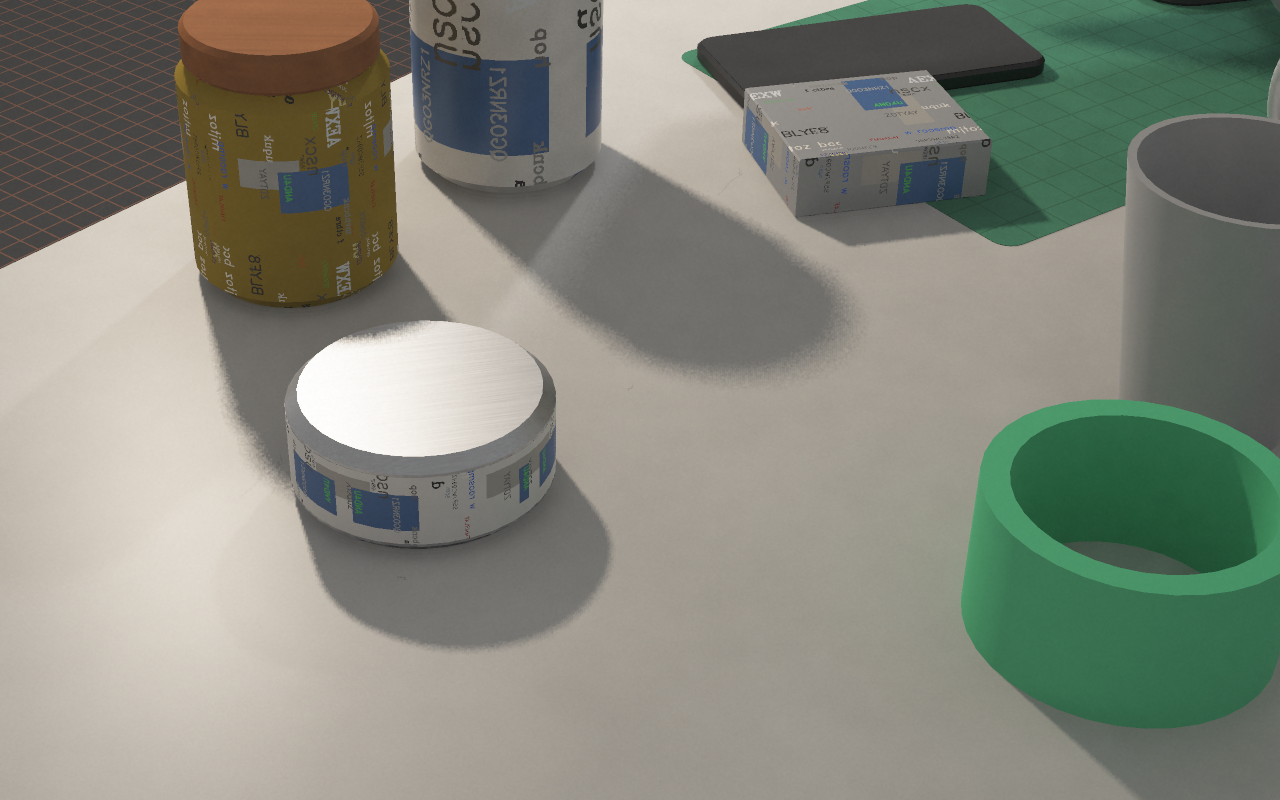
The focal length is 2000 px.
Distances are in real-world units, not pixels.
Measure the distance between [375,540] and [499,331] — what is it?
13.3 centimetres

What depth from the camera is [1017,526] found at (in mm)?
554

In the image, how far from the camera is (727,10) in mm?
968

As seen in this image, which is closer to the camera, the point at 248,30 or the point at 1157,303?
the point at 1157,303

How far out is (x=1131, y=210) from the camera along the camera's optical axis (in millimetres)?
638

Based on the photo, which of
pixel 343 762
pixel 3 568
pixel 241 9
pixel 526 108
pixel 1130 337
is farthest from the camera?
pixel 526 108

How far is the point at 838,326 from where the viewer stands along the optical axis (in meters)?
0.73

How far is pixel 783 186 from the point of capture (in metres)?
0.80

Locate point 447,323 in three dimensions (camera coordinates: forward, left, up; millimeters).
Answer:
(659, 63, 25)

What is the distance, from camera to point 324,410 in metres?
0.61

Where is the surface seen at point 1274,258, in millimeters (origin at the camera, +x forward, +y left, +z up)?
(608, -193, 43)

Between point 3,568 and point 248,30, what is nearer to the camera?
point 3,568

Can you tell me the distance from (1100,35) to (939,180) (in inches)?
7.78

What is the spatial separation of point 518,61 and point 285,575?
25.5 centimetres

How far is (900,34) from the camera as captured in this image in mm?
928

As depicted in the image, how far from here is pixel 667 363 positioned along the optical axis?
706mm

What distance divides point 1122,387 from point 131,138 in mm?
2156
